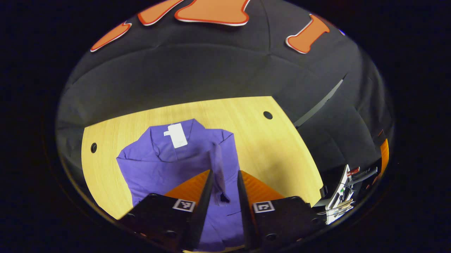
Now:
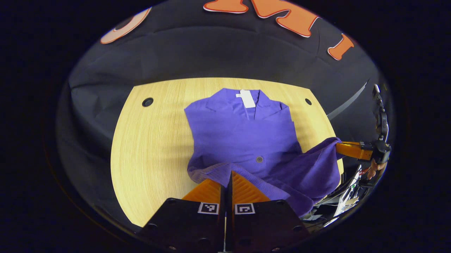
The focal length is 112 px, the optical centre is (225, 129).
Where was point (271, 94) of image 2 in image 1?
[212, 119]
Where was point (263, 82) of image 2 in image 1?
[205, 104]
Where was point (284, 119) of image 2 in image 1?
[226, 152]
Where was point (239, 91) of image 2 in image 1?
[167, 127]
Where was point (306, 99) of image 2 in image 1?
[264, 112]
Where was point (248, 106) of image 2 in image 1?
[178, 146]
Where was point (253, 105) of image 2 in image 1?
[184, 143]
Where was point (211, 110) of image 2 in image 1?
[136, 159]
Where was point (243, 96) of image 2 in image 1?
[173, 132]
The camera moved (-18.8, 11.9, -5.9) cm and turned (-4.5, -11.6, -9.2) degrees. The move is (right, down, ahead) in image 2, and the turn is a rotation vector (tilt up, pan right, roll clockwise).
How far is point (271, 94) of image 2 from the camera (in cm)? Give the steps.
In image 1: (212, 119)
Lens distortion: too large to triangulate
Estimated depth ~ 51.3 cm
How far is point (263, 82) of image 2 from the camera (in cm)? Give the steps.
In image 1: (205, 104)
Lens distortion: too large to triangulate
Estimated depth ~ 55.3 cm
